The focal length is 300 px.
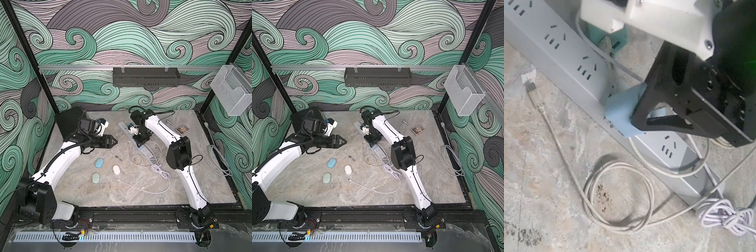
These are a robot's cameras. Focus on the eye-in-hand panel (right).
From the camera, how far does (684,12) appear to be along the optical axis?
0.19 metres

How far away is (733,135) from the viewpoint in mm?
217

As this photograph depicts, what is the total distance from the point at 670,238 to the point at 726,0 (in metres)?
0.25

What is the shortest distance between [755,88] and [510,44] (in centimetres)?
22.9

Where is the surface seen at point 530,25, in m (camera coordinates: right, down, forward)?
(-0.097, -0.091, 0.285)

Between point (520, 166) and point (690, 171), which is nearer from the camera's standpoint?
point (520, 166)

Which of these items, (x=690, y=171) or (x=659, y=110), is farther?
(x=690, y=171)

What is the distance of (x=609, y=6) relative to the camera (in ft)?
0.64

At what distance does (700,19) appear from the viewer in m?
0.20

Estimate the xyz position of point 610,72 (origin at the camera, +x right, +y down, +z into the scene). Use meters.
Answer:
(-0.023, -0.054, 0.332)

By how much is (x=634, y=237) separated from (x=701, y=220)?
0.300 ft

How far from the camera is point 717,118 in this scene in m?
0.21

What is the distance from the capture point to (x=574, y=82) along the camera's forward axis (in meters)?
0.30

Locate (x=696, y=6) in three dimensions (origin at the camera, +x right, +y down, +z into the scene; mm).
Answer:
(40, -69, 195)

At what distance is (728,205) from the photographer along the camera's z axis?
0.40 m

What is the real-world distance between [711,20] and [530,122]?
18.7 cm

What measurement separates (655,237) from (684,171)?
79mm

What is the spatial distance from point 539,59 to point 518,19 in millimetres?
39

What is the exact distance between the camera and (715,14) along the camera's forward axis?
0.21m

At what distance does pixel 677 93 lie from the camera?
211 mm
